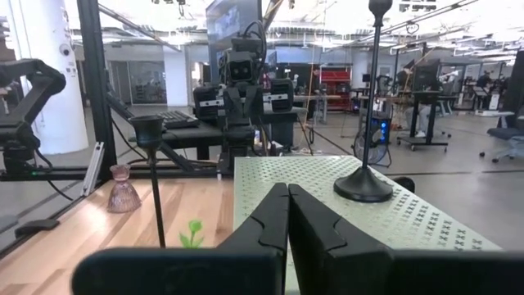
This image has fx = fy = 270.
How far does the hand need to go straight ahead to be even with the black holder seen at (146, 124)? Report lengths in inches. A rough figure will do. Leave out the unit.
5
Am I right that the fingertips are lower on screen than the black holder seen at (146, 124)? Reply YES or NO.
YES.
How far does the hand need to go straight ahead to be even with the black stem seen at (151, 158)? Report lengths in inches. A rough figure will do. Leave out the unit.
6
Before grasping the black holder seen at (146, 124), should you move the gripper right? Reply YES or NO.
NO.
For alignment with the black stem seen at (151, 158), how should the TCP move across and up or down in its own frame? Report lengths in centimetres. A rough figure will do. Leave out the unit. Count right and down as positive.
[-12, 4]
